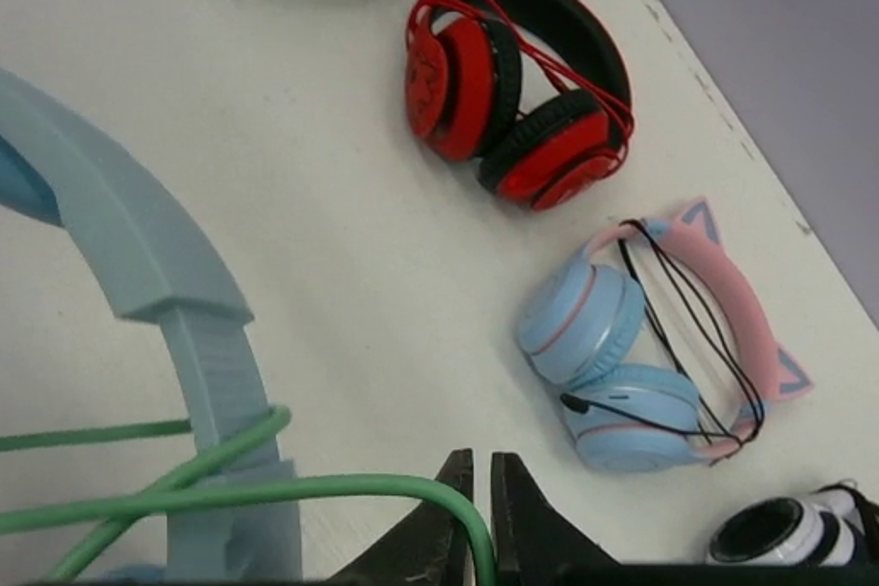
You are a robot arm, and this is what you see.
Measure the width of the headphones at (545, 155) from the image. Roughly 17.2 cm.
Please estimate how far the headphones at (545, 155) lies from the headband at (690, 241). Roughly 15.2 cm.
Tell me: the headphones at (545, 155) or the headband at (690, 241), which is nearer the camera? The headphones.
